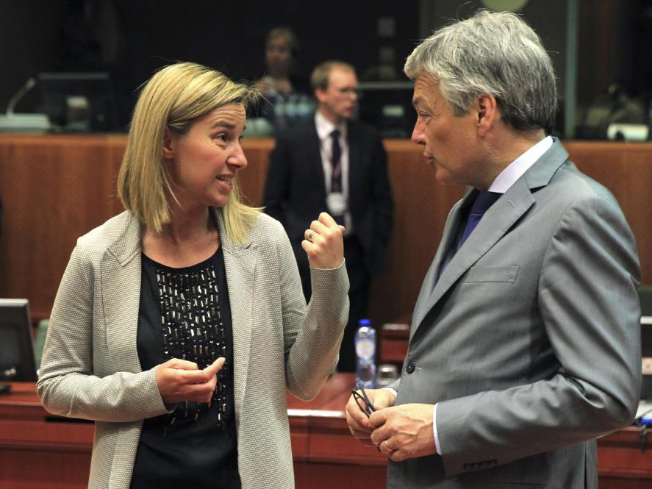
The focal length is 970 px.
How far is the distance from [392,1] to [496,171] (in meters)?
7.29

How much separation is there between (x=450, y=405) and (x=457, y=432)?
0.15 ft

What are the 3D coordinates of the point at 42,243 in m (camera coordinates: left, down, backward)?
(1.67, 0.00, -5.75)

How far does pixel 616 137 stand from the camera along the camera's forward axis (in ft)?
17.3

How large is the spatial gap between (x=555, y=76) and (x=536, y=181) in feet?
0.62

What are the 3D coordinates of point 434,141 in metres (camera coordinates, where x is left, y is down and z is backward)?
(-0.19, -0.18, -1.74)

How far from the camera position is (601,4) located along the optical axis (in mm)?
7603

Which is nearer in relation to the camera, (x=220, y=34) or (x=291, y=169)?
(x=291, y=169)

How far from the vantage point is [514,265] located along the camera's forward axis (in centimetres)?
159

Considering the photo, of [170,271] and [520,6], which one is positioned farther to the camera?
[520,6]

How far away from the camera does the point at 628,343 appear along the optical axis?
152 centimetres

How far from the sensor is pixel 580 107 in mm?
5558

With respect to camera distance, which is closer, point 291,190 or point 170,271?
point 170,271

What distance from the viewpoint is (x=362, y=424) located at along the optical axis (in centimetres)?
175

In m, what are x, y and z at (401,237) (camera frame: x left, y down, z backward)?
(-0.43, -0.04, -5.51)

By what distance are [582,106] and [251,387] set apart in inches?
164

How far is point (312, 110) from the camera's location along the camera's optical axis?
6.07 metres

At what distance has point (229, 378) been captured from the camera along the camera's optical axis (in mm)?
1943

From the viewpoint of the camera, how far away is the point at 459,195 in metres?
5.24

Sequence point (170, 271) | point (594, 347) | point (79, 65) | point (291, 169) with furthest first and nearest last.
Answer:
point (79, 65)
point (291, 169)
point (170, 271)
point (594, 347)

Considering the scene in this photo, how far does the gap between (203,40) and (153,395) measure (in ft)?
25.4

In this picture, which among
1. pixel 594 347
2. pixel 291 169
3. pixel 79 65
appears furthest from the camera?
pixel 79 65

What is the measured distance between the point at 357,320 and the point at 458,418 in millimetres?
3760
